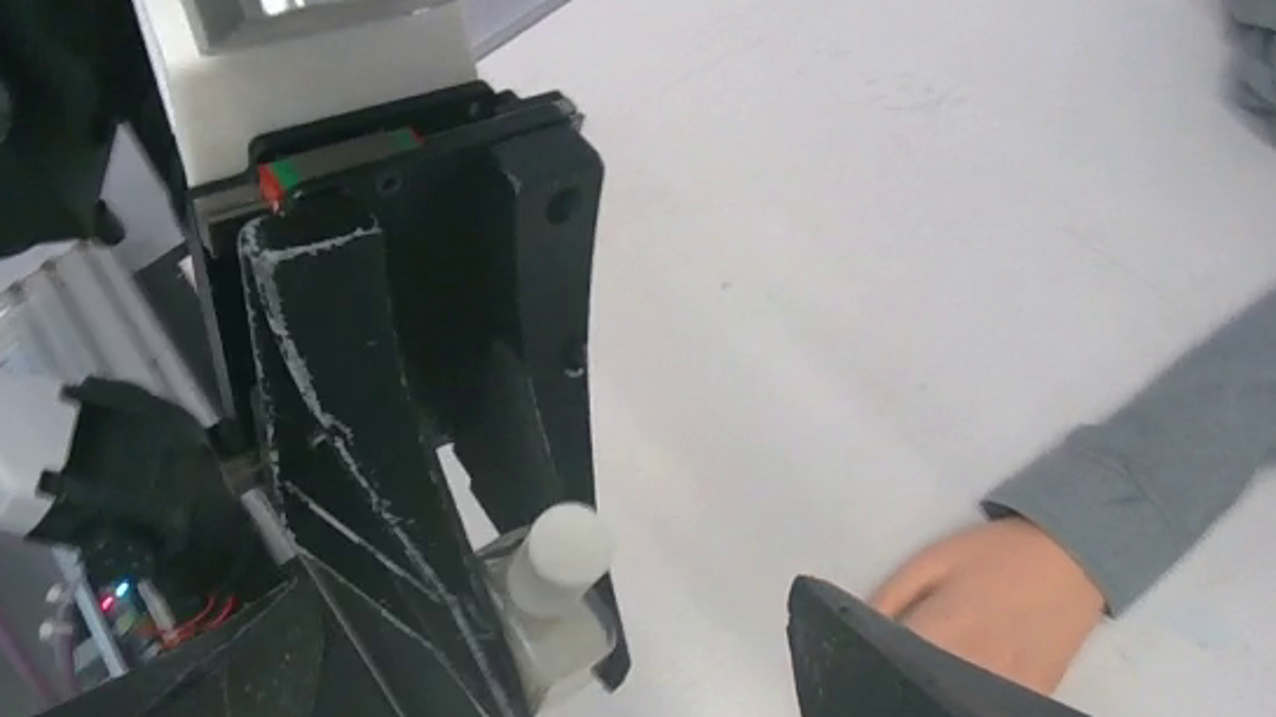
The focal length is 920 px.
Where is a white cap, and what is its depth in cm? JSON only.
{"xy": [563, 561], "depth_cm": 16.8}
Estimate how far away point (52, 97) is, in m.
0.213
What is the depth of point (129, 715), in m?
0.089
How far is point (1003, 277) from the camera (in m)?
0.534
